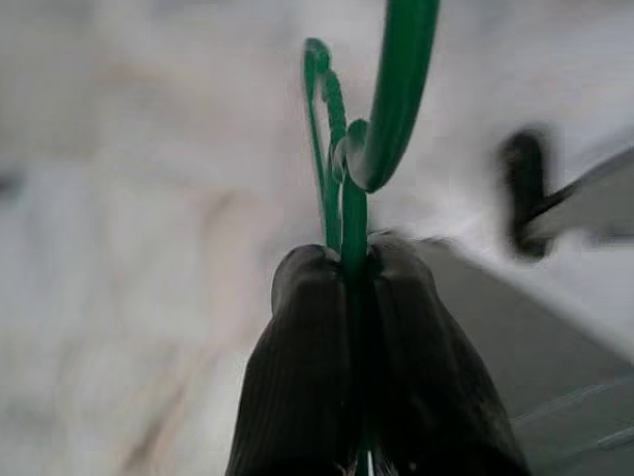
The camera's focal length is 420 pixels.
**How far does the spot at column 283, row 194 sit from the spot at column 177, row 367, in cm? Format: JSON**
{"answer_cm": 35.8}

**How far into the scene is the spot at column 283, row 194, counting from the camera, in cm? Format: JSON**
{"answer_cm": 62.4}

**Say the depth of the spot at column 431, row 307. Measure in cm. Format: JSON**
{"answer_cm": 6.8}

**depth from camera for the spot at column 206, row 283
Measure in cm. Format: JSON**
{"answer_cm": 67.1}

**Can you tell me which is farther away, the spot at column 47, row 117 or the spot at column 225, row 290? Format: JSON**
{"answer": "spot at column 47, row 117"}

